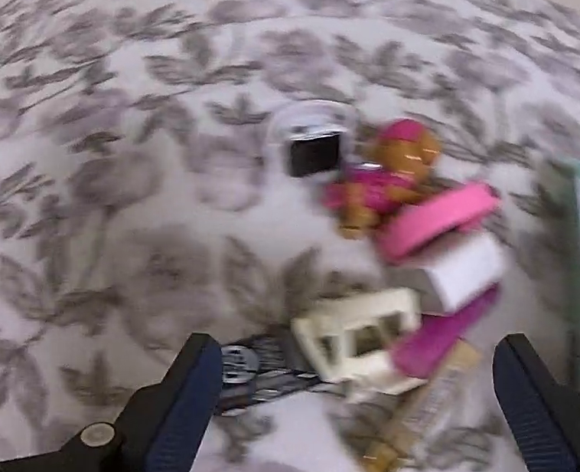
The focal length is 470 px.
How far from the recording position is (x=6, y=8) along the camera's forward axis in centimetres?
40.6

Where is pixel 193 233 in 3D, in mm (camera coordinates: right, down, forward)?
(-55, -1, 265)

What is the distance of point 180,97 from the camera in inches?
12.56

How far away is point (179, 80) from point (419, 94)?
0.18 meters

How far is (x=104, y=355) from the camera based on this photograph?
0.756 feet

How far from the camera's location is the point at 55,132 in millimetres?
308

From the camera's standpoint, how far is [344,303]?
198mm

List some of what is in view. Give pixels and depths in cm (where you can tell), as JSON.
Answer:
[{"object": "magenta stick", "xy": [438, 337], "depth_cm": 20.7}, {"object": "pink band", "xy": [438, 217]}, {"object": "gold bar", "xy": [418, 416], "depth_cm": 19.5}, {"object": "white block", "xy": [459, 271], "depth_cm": 20.8}]

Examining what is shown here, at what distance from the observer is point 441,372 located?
20.4 centimetres

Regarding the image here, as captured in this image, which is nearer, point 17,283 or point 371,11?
point 17,283

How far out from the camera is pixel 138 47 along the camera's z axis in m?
0.35

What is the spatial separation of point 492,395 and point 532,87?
246mm

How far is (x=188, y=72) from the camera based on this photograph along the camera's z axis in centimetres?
33.3

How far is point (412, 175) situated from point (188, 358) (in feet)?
0.62

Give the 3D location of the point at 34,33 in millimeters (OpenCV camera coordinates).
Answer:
(-251, -187, 374)

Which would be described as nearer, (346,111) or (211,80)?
(346,111)

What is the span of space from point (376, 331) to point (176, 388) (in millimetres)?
133
